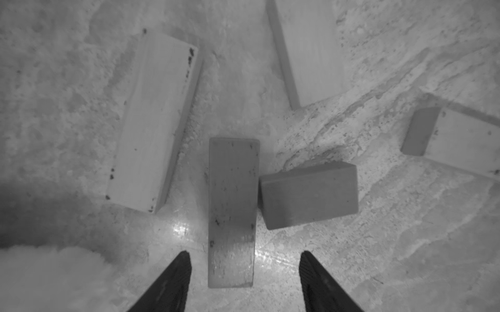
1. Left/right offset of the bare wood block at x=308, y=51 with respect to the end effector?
33 millimeters right.
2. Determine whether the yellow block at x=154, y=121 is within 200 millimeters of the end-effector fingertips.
Yes.
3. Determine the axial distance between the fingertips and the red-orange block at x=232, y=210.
17 millimeters.
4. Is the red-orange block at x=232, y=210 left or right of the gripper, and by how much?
8 millimeters left.
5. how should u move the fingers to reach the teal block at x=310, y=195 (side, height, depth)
38 millimeters right, 22 millimeters up, 21 millimeters forward.
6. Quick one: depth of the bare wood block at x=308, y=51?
92 millimeters.
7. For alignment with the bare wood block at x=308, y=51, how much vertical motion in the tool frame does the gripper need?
94 millimeters up.
